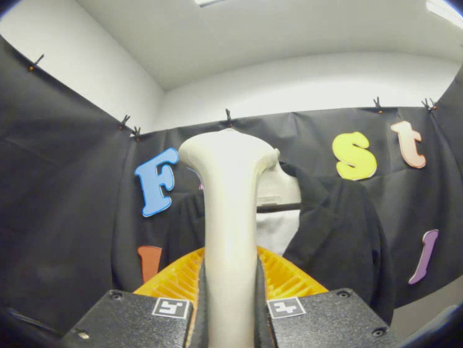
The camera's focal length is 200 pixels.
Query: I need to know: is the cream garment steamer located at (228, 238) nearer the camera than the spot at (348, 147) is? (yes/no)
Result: yes
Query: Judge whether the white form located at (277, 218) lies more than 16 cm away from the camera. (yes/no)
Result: yes
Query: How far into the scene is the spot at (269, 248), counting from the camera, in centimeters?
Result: 30.1 cm
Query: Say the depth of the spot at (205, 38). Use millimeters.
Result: 1284 mm
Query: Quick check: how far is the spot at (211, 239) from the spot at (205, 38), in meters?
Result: 1.786 m
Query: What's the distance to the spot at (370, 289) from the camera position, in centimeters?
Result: 19.7 cm
